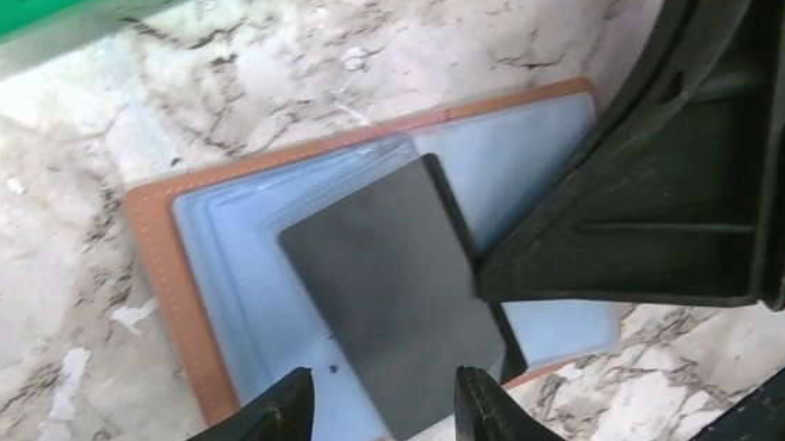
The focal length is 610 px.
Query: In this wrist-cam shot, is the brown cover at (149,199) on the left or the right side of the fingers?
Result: left
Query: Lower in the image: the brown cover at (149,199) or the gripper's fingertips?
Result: the gripper's fingertips
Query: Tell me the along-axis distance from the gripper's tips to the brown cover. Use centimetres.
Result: 4.7
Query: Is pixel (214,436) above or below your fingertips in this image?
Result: below
